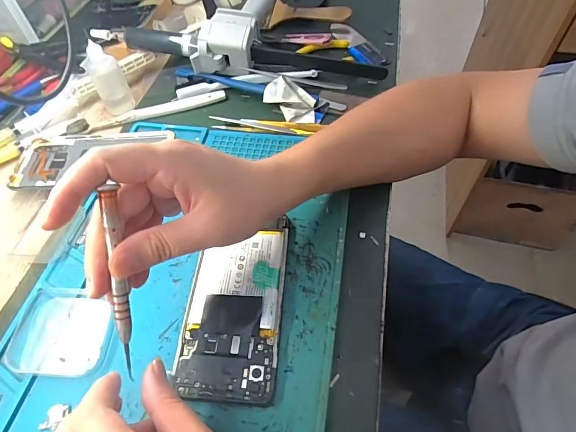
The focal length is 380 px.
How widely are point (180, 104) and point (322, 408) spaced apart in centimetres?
35.0

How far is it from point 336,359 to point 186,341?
4.26 inches

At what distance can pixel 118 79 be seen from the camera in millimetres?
420

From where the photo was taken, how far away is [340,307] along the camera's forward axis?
0.288m

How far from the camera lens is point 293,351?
26.9 cm

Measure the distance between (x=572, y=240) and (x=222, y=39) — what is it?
1104mm

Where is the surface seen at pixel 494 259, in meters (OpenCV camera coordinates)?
(0.608, 0.129, 1.133)

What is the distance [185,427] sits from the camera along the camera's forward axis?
0.646 feet

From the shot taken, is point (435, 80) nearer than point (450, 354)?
Yes

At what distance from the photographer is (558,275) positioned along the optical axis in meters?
1.088

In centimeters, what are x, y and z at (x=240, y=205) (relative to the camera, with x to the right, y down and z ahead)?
(-2.9, -0.6, 22.8)

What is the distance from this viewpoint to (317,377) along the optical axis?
0.258 meters

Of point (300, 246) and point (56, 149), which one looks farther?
point (56, 149)

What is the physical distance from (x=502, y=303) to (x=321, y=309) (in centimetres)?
36.0

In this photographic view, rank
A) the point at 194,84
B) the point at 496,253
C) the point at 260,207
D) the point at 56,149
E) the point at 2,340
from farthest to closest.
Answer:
the point at 496,253
the point at 194,84
the point at 56,149
the point at 2,340
the point at 260,207

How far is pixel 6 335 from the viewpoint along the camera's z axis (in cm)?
27.9

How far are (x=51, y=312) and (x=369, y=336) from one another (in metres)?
0.244

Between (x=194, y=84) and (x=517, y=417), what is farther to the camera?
(x=194, y=84)

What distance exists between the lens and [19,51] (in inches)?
18.83

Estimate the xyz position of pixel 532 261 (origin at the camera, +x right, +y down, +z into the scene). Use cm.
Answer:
(70.4, 13.2, 110.9)

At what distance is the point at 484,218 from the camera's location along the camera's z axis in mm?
1086

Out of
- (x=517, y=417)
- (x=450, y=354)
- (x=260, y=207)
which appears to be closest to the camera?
(x=260, y=207)

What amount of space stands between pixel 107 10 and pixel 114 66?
0.727 feet
